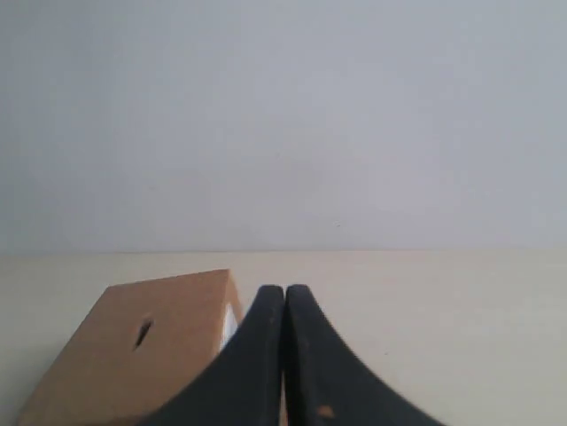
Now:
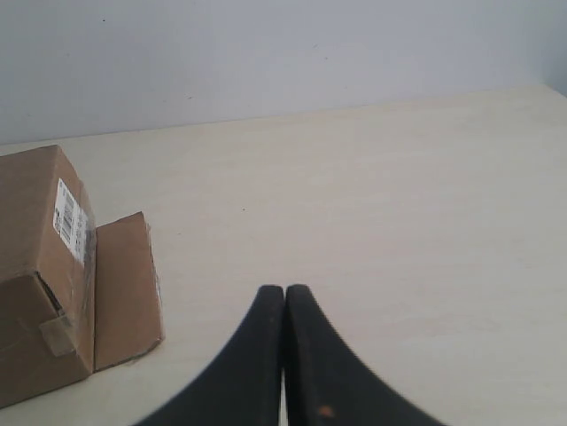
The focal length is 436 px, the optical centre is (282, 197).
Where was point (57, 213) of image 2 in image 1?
[223, 339]
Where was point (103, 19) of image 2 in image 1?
[275, 158]
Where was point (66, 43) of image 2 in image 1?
[242, 174]
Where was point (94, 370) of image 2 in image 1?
out of view
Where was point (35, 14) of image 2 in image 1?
[223, 151]
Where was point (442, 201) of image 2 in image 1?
out of view
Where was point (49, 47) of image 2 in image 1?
[228, 177]
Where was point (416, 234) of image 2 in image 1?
out of view
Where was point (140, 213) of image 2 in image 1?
hidden
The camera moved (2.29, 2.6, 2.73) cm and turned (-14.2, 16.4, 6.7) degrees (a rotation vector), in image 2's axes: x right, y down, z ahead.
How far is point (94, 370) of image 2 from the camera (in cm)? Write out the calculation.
In image 1: out of view, so can't triangulate
Estimated depth ≈ 32.0 cm
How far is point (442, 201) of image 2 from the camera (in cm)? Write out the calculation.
In image 1: out of view, so can't triangulate
Estimated depth ≈ 44.6 cm
